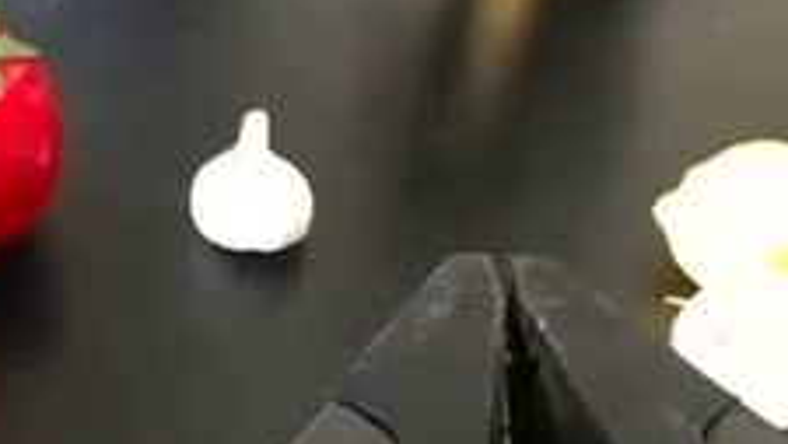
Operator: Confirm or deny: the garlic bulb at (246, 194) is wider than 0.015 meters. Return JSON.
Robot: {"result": true}
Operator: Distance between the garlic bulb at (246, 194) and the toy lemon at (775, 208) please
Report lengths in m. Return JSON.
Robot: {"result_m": 0.152}
